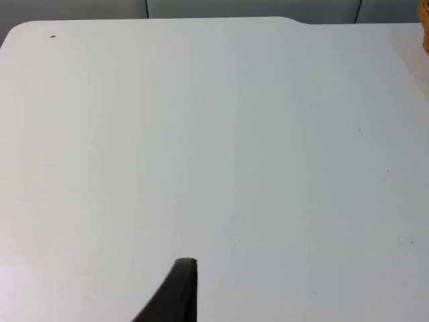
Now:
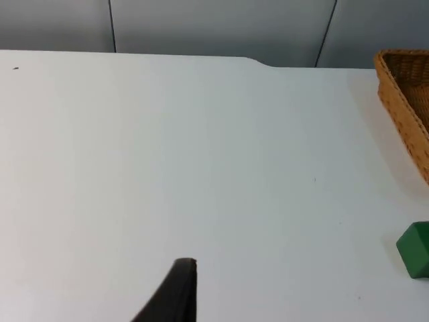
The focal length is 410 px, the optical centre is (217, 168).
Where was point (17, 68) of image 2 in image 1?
[53, 36]
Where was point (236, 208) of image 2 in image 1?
[276, 159]
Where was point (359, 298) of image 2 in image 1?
[411, 243]
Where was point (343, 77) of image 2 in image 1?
[385, 32]
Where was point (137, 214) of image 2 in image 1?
[175, 165]
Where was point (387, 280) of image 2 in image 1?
out of view
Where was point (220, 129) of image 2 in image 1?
[257, 85]
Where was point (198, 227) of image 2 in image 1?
[237, 177]
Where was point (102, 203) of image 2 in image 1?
[141, 156]
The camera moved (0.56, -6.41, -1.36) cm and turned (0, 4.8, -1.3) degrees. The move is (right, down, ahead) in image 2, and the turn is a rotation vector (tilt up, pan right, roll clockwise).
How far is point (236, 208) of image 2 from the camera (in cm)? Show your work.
In image 1: (276, 159)
Lens distortion: small
With the camera's turn undone = (276, 159) rotated by (0, -4.8, 1.3) degrees = (241, 160)
Shift in y = 160 - 208 = -48 px
Pixels from centre = 160 - 168 = -8 px
Depth = (focal length * move down - pixels from centre * move ahead) / shift = (410 * (-6.41) - (-8) * (-1.36)) / (-48) = (-2628.1 - 10.88) / (-48) = -2638.98 / (-48) = 55.0 cm
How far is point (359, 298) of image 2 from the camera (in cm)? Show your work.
In image 1: (411, 243)
Lens distortion: small
With the camera's turn undone = (411, 243) rotated by (0, -4.8, 1.3) degrees = (369, 244)
Shift in y = 244 - 298 = -54 px
Pixels from centre = 244 - 168 = 76 px
Depth = (focal length * move down - pixels from centre * move ahead) / shift = (410 * (-6.41) - 76 * (-1.36)) / (-54) = (-2628.1 - (-103.36)) / (-54) = -2524.74 / (-54) = 46.8 cm
